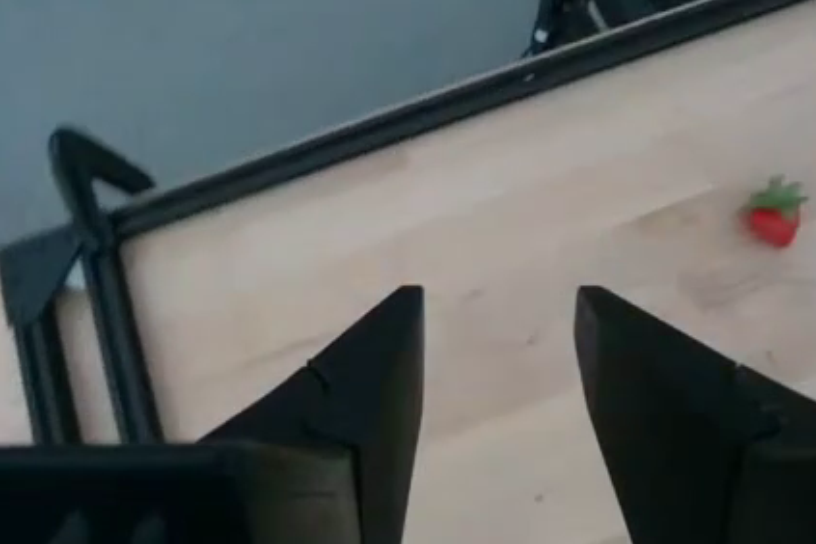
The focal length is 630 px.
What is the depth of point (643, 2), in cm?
80.1
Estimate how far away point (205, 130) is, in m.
1.425
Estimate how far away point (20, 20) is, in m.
1.527
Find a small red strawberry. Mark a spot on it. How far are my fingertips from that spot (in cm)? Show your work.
Where the fingertips would meet: at (504, 318), depth ≈ 11.0 cm
Small red strawberry: at (774, 207), depth ≈ 43.2 cm
Forward = object depth - fingertip depth = 43.2 - 11.0 = 32.2 cm
Right of the fingertips ≈ 21.8 cm
Down from the fingertips ≈ -2.1 cm
Total distance = √(forward² + right² + down²) = √(32.2² + 21.8² + (-2.1)²) = 38.9 cm
